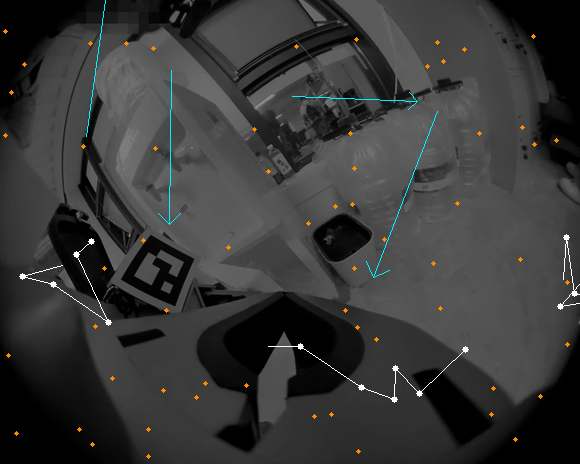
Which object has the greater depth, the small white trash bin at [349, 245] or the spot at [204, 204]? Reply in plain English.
The more distant is the small white trash bin at [349, 245].
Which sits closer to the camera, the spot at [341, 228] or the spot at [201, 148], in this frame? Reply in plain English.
The spot at [201, 148] is nearer the lens.
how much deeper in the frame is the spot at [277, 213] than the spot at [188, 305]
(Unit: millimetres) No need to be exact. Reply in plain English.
My estimate is 242 millimeters.
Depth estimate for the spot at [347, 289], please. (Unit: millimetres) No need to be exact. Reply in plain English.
The spot at [347, 289] sits about 478 millimeters away.
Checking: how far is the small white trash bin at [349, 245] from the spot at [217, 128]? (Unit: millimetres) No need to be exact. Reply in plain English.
I'd say 555 millimeters.
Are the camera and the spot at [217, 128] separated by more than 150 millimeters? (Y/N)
Y
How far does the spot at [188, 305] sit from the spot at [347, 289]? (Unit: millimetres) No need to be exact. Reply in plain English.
The distance is about 526 millimeters.
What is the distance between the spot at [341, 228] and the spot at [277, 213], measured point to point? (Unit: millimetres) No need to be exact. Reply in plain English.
About 344 millimeters apart.
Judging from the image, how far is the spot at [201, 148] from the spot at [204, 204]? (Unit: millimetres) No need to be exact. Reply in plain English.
approx 138 millimeters
